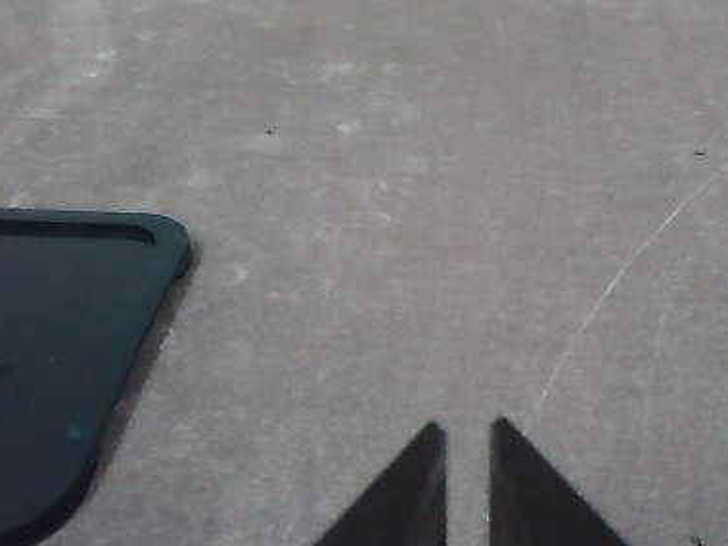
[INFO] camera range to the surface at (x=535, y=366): 30.9 cm.
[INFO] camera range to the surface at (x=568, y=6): 62.8 cm.
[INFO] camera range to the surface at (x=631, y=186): 41.5 cm.
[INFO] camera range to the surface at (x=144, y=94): 49.5 cm.
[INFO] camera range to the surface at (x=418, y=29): 58.5 cm.
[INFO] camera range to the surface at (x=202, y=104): 48.4 cm.
